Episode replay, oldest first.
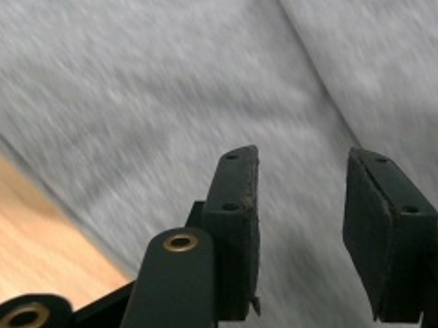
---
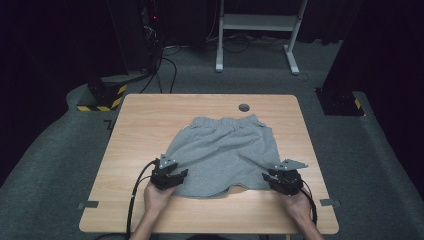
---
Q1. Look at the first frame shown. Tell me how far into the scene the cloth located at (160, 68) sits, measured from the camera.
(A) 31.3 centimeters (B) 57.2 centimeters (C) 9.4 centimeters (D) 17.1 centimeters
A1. D

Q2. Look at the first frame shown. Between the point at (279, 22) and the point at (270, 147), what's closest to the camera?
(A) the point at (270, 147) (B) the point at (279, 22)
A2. A

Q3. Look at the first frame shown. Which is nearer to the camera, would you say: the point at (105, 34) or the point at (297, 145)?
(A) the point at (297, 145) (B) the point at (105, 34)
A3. A

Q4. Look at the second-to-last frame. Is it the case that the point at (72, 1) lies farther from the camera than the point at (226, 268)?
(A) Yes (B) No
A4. A

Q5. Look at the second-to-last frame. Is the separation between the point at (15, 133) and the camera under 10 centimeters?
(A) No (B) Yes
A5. A

